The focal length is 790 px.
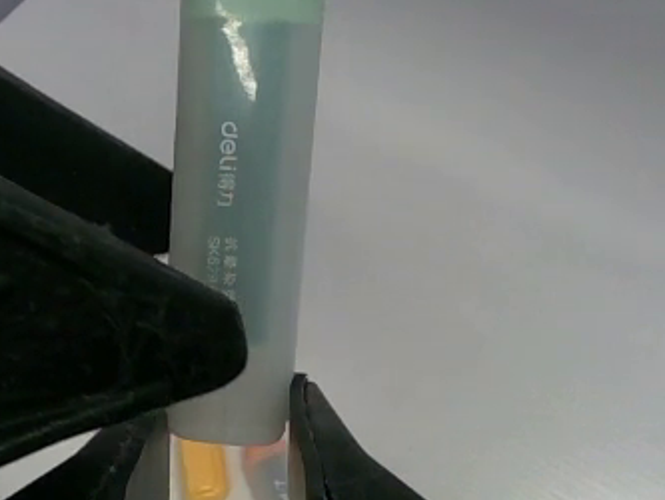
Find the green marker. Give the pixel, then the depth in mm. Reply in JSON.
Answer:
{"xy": [248, 157], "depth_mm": 129}

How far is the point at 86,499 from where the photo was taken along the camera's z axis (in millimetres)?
88

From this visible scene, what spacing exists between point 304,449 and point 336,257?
35.5cm

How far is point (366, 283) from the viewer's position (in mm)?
453

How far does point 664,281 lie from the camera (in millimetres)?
439

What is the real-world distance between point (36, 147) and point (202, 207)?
0.05 m

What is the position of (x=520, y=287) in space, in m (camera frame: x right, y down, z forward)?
(0.102, 0.021, 0.444)

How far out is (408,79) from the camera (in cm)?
52.9

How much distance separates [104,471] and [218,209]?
49 millimetres

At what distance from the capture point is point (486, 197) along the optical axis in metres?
0.48

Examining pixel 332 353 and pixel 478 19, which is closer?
pixel 332 353

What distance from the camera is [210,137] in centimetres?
12.9

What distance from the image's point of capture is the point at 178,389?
4.33 inches

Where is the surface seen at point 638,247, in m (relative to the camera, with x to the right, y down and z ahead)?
(0.167, -0.001, 0.452)

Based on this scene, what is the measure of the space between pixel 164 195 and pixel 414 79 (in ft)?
1.26

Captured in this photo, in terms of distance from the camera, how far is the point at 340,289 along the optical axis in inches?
17.79

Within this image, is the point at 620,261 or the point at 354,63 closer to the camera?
the point at 620,261

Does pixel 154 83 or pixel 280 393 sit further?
pixel 154 83
